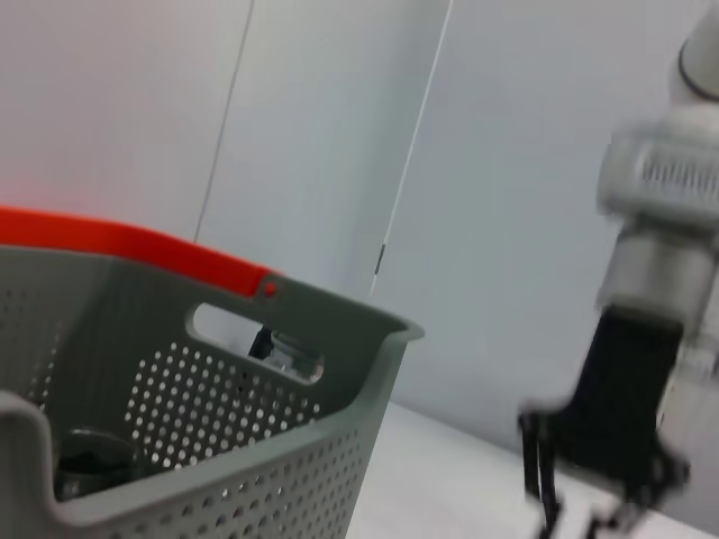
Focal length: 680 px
Question: Which is nearer to the camera, would you say: the point at 121,234 or the point at 449,220?
Answer: The point at 121,234

Question: Which is nearer to the camera, would you say: the point at 98,29 or the point at 537,236?
Answer: The point at 98,29

Question: How far is the point at 537,236 located from the point at 575,98? (in millimetres) No need to be exact. Write numbers in words.
Answer: One hundred seventy-seven millimetres

Question: What's the camera depth reading for the point at 497,378? (in millimetres) No need to be exact. Write numbers in words.
Answer: Eight hundred ninety-seven millimetres

